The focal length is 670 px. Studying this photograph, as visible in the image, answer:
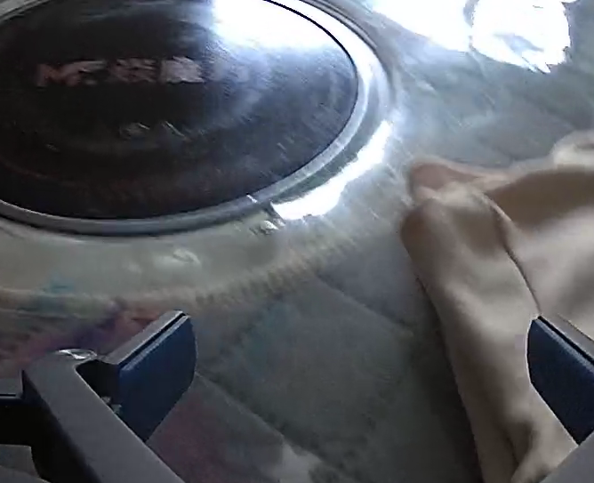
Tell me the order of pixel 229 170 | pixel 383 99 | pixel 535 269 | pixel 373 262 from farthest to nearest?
pixel 383 99 → pixel 229 170 → pixel 373 262 → pixel 535 269

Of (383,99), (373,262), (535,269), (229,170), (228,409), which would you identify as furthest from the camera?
(383,99)

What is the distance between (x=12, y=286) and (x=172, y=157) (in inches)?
3.70

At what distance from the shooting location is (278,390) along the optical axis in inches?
7.80

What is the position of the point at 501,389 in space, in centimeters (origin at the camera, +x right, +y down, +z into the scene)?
(5.7, 4.3, 17.8)

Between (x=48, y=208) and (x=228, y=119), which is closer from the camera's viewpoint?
(x=48, y=208)

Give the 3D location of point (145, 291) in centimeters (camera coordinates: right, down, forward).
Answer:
(-5.2, 1.8, 22.2)

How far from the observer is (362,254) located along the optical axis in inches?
9.54

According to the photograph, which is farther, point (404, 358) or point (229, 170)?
point (229, 170)

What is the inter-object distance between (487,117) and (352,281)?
0.13 metres

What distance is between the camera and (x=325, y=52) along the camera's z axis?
35.5 centimetres

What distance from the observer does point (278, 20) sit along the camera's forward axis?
0.38 meters

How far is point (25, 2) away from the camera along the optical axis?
1.233 ft

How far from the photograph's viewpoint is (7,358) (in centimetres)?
19.4

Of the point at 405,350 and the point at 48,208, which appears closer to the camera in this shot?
the point at 405,350

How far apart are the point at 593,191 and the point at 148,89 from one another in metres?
0.21

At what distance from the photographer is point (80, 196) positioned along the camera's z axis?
25.7cm

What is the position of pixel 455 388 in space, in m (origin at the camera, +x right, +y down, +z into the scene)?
(0.049, 0.047, 0.202)

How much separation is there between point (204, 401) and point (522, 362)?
94 millimetres

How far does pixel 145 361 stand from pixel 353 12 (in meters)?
0.32

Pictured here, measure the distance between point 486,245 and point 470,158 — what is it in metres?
0.08

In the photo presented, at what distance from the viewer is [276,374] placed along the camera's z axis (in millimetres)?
202

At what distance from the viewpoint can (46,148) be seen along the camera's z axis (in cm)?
27.7
